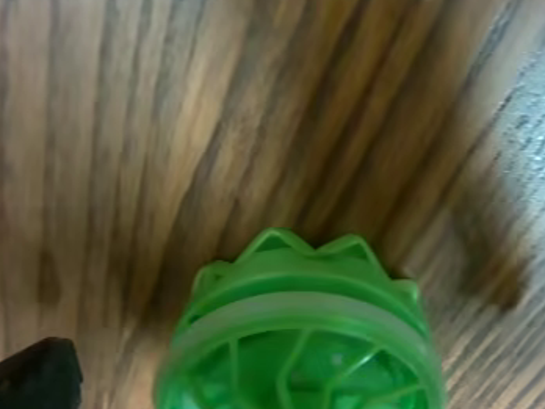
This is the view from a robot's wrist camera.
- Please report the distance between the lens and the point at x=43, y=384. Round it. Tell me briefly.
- Measured from the camera, the point at x=43, y=384 is 9 centimetres away.
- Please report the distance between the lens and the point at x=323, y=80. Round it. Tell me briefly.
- Measured from the camera, the point at x=323, y=80 is 9 centimetres away.
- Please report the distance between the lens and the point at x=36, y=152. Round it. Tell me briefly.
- Measured from the camera, the point at x=36, y=152 is 10 centimetres away.
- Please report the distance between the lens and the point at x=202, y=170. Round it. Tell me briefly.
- Measured from the camera, the point at x=202, y=170 is 10 centimetres away.
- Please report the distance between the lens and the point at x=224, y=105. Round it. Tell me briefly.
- Measured from the camera, the point at x=224, y=105 is 9 centimetres away.
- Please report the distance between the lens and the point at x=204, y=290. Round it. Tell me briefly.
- Measured from the camera, the point at x=204, y=290 is 10 centimetres away.
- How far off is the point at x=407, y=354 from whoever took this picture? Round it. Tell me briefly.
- From the viewpoint of this photo, the point at x=407, y=354 is 8 centimetres away.
